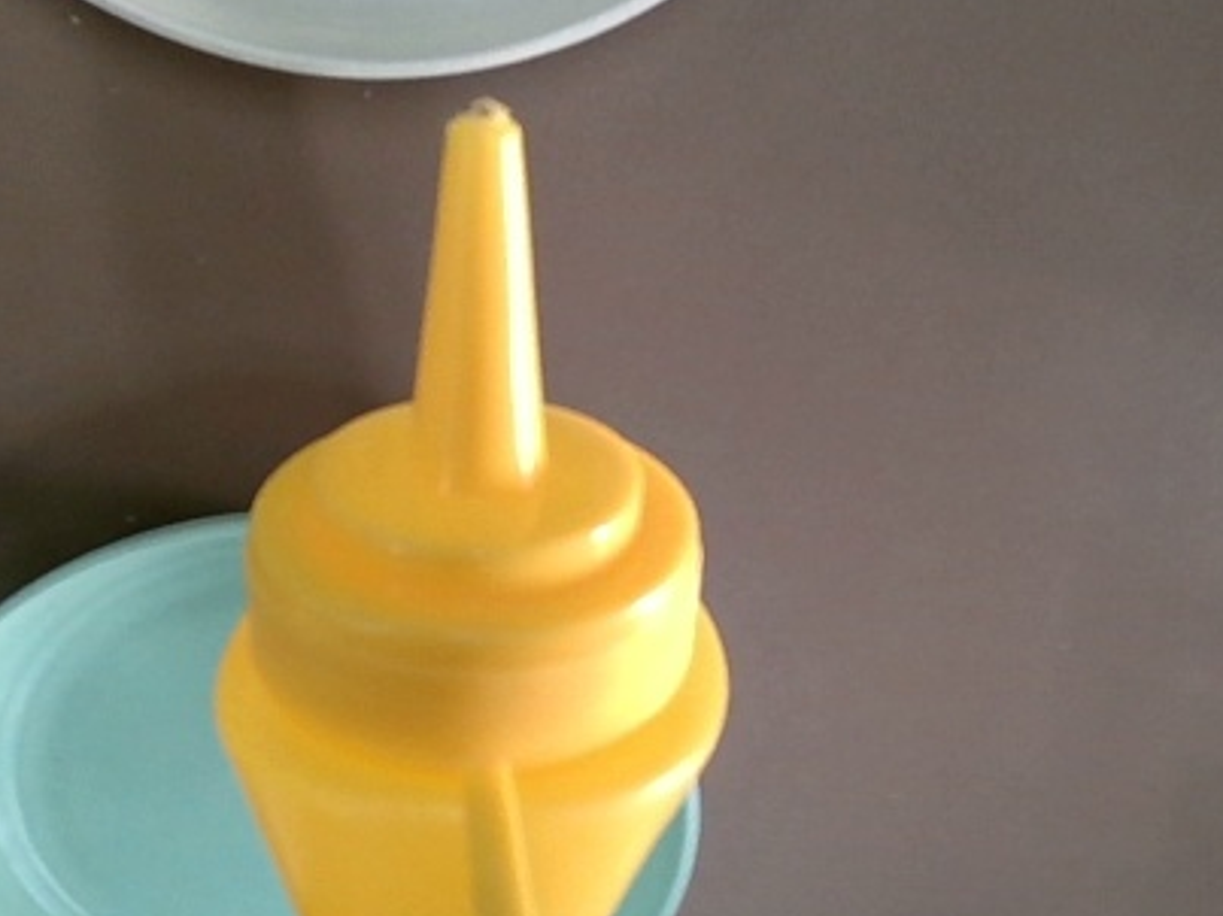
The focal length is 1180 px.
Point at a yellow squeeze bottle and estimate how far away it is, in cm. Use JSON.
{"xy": [474, 680], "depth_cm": 8.3}
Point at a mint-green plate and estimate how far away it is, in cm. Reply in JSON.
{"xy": [83, 872], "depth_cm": 31.4}
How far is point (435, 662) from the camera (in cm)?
8.2
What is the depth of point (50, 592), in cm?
25.2
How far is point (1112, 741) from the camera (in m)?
0.352
